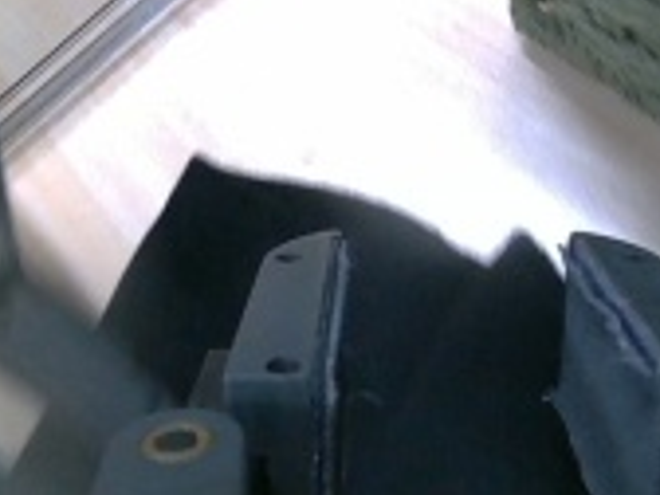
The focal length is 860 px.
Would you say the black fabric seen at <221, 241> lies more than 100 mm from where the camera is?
yes

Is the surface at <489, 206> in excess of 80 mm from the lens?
yes

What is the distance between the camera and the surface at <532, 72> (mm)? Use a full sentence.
The distance from the camera to the surface at <532, 72> is 174 mm.

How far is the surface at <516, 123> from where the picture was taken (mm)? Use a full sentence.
The distance between the lens and the surface at <516, 123> is 170 mm.

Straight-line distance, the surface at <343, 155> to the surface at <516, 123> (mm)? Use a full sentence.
The 3D distance between the surface at <343, 155> and the surface at <516, 123> comes to 38 mm.

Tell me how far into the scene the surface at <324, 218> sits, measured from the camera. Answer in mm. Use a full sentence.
In camera coordinates, the surface at <324, 218> has a depth of 178 mm.

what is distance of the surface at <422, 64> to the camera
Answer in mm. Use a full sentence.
The depth of the surface at <422, 64> is 188 mm.

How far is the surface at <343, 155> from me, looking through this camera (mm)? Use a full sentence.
The z-distance from the camera to the surface at <343, 155> is 184 mm.

